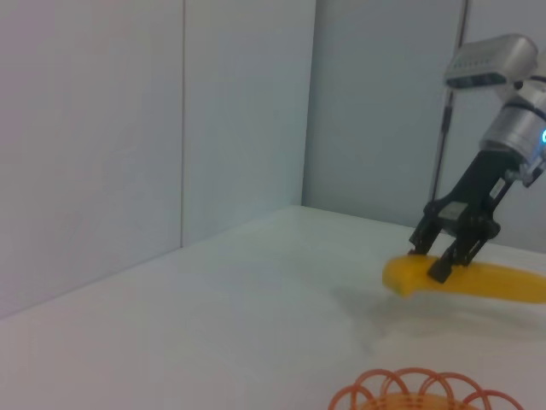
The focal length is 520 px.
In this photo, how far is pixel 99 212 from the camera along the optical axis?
2.051 feet

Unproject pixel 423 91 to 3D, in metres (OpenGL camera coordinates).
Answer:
(0.298, 0.220, -0.997)

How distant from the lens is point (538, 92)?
1.743 feet

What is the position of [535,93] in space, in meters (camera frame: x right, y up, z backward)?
(0.271, 0.115, -0.532)

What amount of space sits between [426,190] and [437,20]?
31.6cm

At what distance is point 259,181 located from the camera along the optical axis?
97.3 centimetres

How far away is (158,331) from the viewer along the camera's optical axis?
1.747 feet

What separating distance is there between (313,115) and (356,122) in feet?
0.328

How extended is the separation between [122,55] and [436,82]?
613mm

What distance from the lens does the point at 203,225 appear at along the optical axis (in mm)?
831

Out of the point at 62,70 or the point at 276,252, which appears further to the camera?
the point at 276,252

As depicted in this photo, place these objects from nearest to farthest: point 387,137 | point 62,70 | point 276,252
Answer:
point 62,70
point 276,252
point 387,137

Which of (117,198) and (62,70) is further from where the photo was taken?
(117,198)

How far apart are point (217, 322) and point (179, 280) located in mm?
124

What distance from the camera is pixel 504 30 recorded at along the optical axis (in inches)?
35.72

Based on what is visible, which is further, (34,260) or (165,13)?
(165,13)

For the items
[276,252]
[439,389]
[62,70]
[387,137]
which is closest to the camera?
[439,389]

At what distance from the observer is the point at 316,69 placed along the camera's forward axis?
110.4cm

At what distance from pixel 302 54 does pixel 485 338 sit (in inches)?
26.36

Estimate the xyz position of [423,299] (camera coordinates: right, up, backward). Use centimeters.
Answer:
(19.7, -11.6, -65.8)

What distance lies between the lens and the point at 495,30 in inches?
35.98

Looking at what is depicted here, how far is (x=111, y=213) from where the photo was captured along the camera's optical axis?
2.110 feet

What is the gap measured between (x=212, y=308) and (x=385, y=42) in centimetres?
67.6
